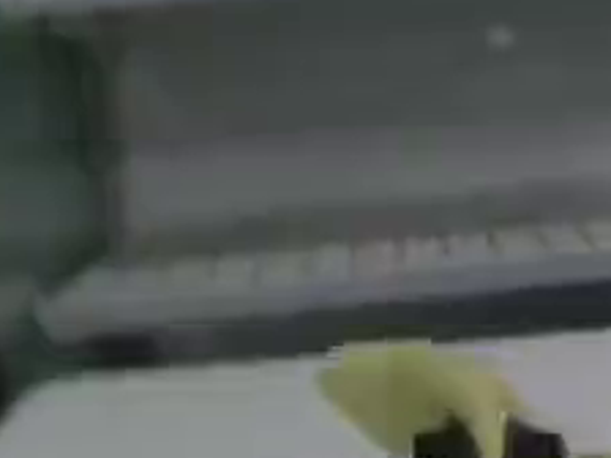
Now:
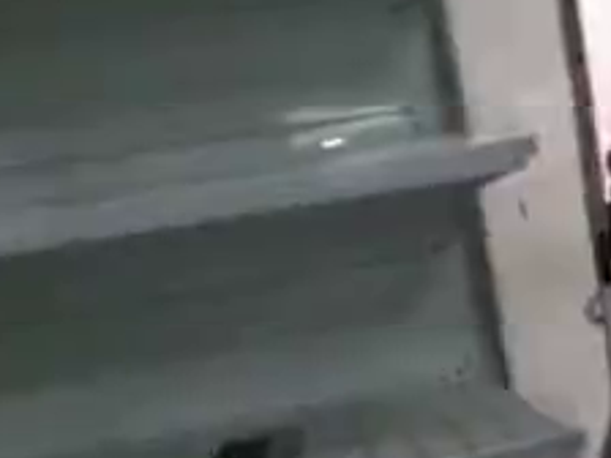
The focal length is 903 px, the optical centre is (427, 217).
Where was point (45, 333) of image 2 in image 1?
[269, 86]
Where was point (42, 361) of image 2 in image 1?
[265, 112]
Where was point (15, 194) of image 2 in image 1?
out of view
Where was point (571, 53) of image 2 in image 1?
out of view
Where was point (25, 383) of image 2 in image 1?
[250, 131]
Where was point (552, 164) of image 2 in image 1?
out of view
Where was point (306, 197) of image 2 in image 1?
out of view
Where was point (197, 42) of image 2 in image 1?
out of view
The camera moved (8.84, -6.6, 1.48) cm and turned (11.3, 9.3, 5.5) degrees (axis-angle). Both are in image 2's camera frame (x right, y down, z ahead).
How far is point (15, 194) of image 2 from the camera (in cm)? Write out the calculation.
In image 1: out of view, so can't triangulate
Estimated depth ≈ 126.1 cm
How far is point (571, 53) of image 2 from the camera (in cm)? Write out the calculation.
In image 1: out of view, so can't triangulate
Estimated depth ≈ 98.1 cm
